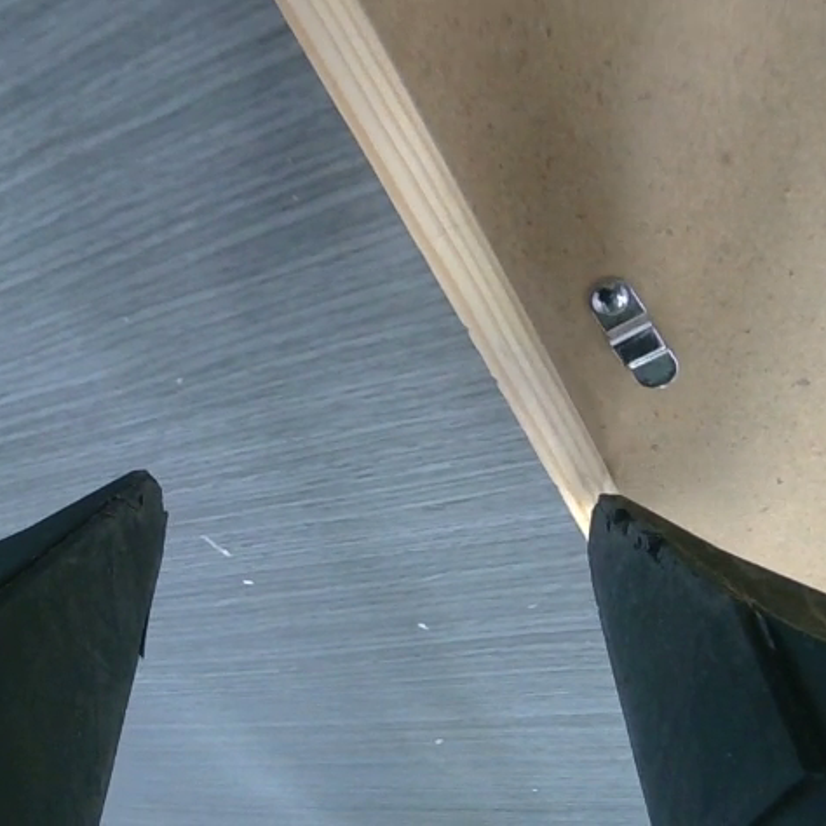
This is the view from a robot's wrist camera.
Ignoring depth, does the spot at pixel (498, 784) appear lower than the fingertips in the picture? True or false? true
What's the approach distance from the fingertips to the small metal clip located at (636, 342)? 0.013 m
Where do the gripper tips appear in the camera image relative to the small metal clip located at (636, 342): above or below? below
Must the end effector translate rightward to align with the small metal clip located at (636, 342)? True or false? true
